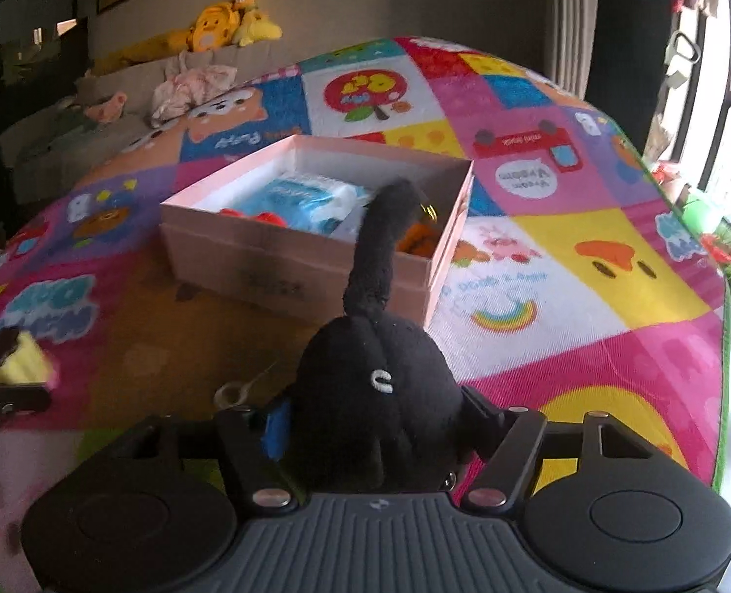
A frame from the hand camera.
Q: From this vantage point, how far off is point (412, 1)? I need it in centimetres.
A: 105.7 centimetres
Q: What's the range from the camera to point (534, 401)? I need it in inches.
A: 7.5 inches
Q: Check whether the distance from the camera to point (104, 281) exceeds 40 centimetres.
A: no
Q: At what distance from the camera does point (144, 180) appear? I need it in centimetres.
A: 41.2 centimetres
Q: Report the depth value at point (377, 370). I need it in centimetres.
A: 10.7 centimetres
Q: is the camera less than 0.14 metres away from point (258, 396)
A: no
